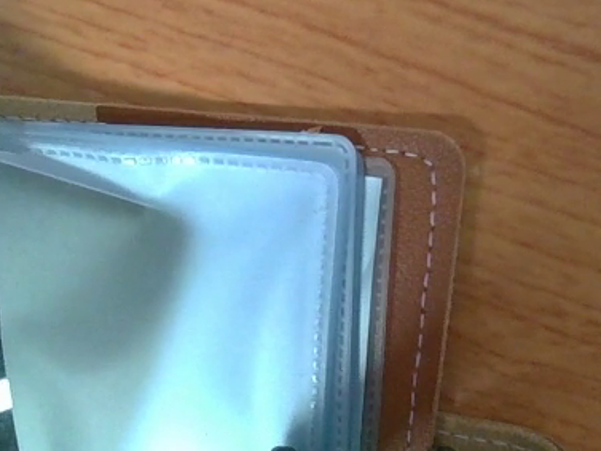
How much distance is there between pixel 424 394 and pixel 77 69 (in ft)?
0.245

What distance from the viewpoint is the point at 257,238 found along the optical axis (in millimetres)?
89

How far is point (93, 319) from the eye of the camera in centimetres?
9.8

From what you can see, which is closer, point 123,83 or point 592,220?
point 592,220

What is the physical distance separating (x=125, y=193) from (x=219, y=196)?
15mm

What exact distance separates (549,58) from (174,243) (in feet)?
0.188

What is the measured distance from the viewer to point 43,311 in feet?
0.328

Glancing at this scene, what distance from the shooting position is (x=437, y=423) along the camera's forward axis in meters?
0.090

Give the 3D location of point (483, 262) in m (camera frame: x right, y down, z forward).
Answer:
(0.026, 0.005, 0.086)

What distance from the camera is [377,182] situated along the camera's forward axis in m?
0.085

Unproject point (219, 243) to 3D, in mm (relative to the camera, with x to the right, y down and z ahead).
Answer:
(-11, 3, 91)

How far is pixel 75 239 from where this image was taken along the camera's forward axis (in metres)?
0.097

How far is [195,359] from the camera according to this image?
0.312 feet

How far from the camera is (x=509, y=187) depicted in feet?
0.272

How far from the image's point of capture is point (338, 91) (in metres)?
0.089

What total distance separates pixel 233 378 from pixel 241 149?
34mm

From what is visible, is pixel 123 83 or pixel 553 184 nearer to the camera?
pixel 553 184

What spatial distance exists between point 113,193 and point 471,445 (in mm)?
64

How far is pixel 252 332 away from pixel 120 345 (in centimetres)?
2.2

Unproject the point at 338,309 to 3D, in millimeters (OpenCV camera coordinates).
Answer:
(5, 12, 87)
